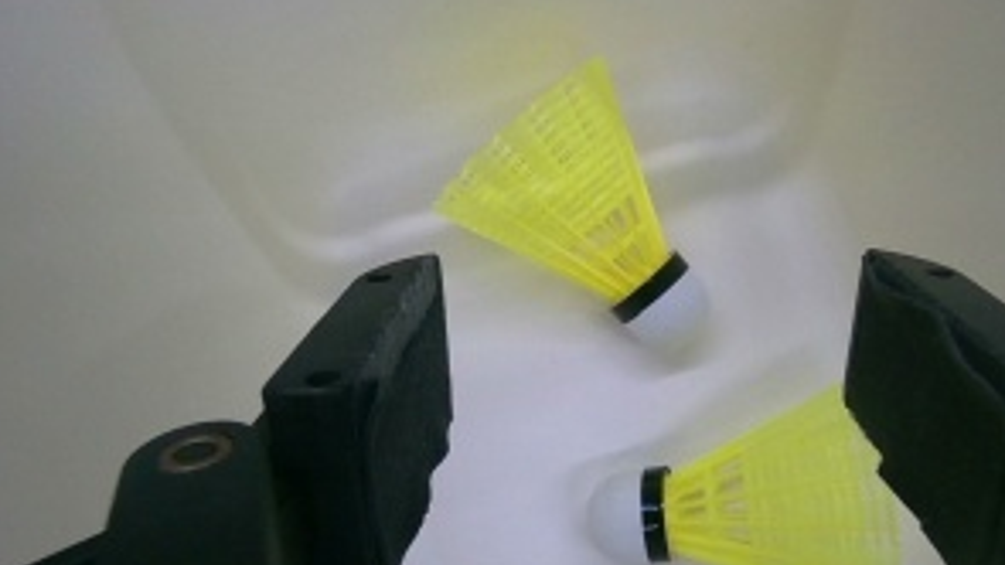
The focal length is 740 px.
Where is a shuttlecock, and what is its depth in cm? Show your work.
Pixel: (546, 192)
Edge pixels: (512, 126), (696, 332)
Size in pixels = sqrt((696 - 512)^2 + (332 - 126)^2) = 276 px
Actual size ≈ 7.9 cm
Depth = focal length * actual size / size in pixels = 740 * 7.9 / 276 = 21.2 cm
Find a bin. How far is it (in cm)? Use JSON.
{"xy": [192, 107], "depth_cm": 17.6}
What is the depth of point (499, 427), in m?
0.23
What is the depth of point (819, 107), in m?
0.22
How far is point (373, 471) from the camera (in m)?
0.08
